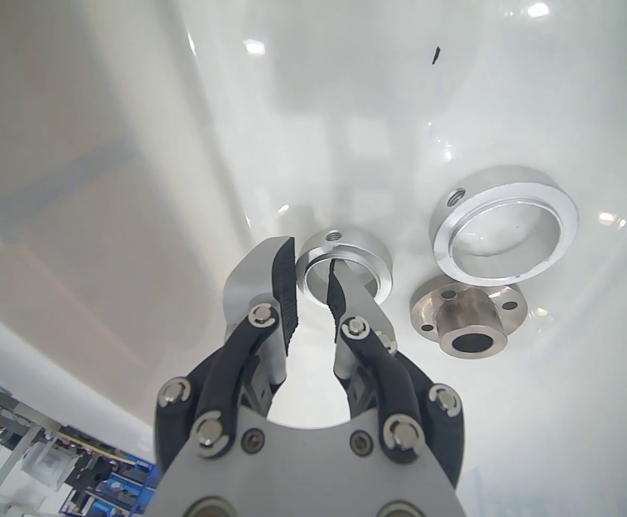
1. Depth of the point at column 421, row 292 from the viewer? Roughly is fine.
5 inches
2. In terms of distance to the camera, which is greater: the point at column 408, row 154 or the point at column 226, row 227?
The point at column 226, row 227
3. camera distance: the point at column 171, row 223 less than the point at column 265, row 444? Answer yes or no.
No
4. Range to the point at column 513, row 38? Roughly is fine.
3 inches
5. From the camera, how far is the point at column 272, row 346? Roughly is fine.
3 inches
